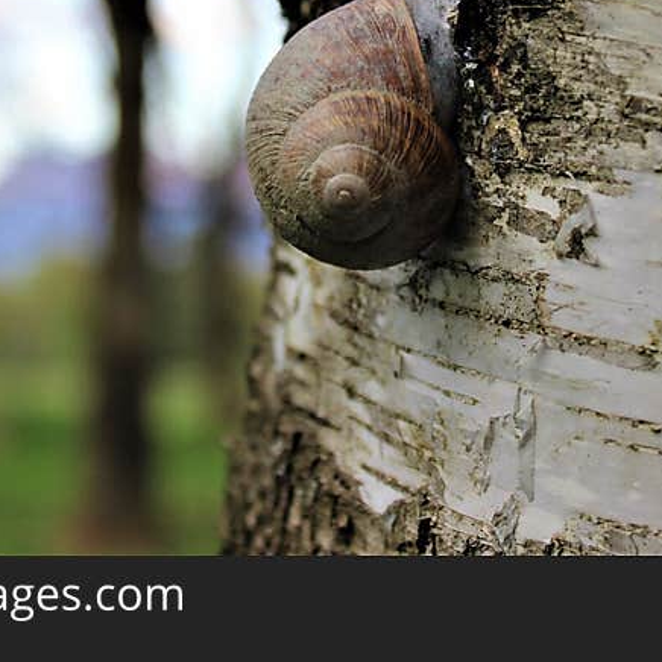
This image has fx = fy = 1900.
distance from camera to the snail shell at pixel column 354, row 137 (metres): 0.265
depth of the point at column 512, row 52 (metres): 0.263
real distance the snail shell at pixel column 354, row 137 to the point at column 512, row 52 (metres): 0.025
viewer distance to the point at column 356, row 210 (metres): 0.263
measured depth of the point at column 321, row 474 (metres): 0.280
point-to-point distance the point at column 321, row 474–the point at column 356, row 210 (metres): 0.043
